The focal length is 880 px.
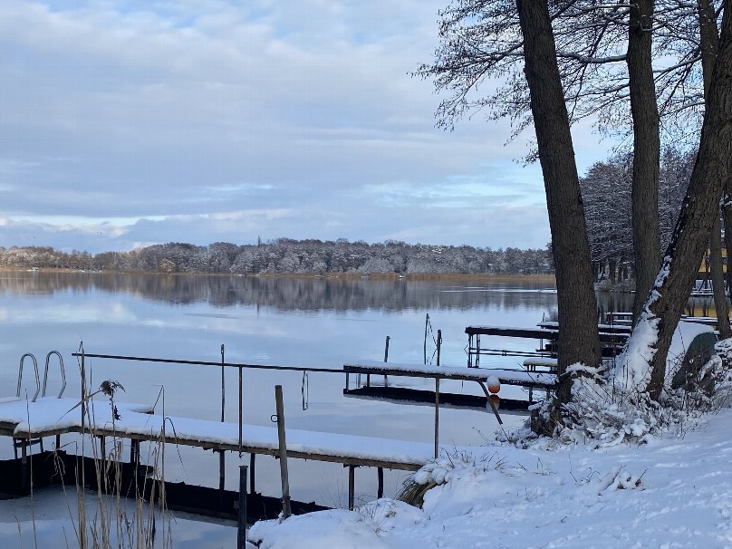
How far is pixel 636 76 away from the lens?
1046 centimetres

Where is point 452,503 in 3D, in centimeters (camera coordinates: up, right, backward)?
(-168, 63, -646)

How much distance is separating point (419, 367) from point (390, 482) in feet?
25.6

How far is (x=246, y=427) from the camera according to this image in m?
13.6

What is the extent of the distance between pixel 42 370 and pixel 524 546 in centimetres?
2161

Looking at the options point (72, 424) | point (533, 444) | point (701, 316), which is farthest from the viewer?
point (701, 316)

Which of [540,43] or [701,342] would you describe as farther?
[701,342]

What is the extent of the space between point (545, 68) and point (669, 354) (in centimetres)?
385

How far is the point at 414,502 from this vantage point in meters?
6.91

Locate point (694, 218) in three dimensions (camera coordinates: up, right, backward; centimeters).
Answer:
(49, 301, -866)

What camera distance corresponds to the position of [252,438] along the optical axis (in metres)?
13.1

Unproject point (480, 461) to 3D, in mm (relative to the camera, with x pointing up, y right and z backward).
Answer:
(-1506, 911, -7130)

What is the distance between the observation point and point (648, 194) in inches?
421

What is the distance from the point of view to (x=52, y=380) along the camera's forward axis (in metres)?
22.5

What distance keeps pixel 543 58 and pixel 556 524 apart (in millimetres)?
4899

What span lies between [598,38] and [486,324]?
3129 centimetres

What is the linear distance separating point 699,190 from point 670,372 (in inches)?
91.2

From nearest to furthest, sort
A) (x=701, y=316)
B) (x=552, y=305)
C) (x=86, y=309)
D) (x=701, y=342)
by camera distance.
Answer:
(x=701, y=342) → (x=701, y=316) → (x=86, y=309) → (x=552, y=305)

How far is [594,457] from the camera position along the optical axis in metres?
7.10

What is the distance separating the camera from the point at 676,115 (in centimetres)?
1533

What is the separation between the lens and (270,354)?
29.7 m

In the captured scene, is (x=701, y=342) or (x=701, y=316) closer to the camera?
(x=701, y=342)

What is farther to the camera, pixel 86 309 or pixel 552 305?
pixel 552 305
